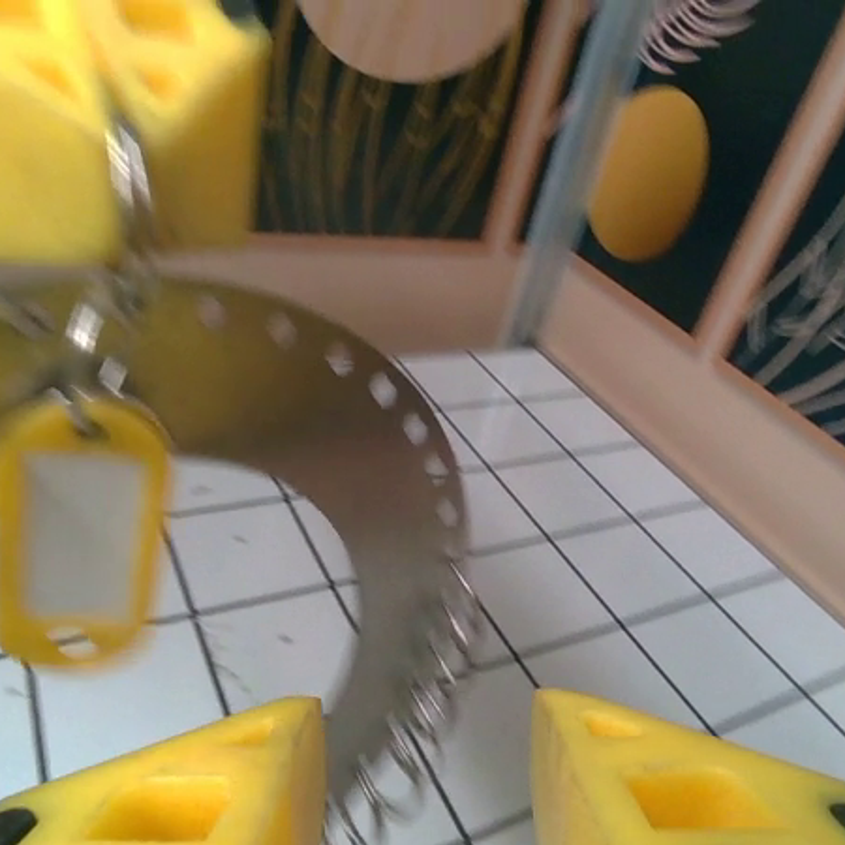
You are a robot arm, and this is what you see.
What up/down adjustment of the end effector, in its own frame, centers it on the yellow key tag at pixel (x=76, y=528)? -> 22 millimeters up
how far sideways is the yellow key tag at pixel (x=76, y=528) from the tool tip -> 45 millimeters left
